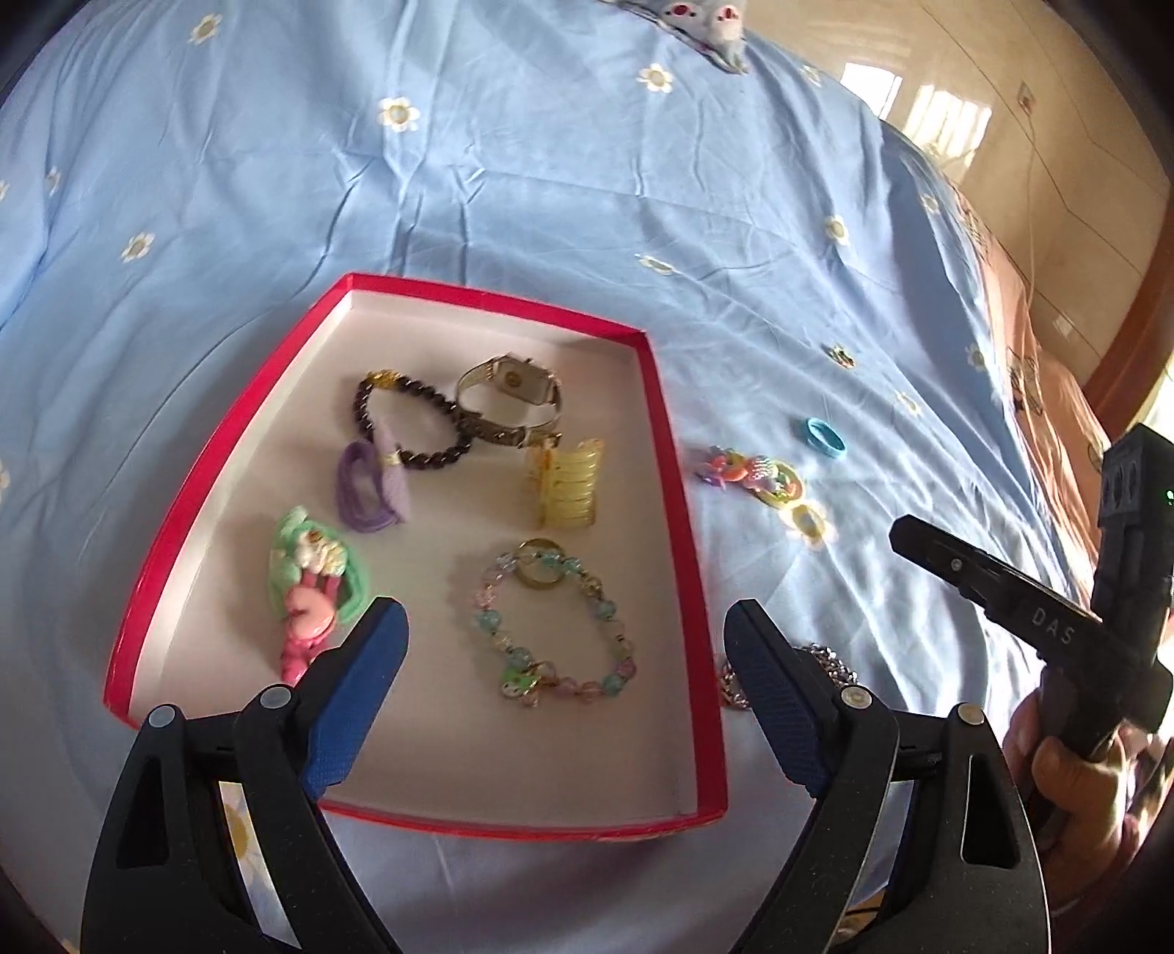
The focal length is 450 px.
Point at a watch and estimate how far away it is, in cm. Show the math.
Location: (515, 376)
Edges: (455, 400), (561, 400)
Apparent span = 561 - 455 = 106 px
Actual span: about 5.9 cm
Depth = focal length * actual span / apparent span = 450 * 5.9 / 106 = 25.0 cm
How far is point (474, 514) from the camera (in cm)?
19.7
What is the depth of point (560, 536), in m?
0.200
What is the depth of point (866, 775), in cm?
4.7
